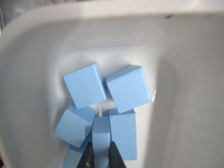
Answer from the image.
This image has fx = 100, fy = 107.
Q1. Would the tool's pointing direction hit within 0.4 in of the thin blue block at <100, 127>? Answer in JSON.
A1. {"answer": false}

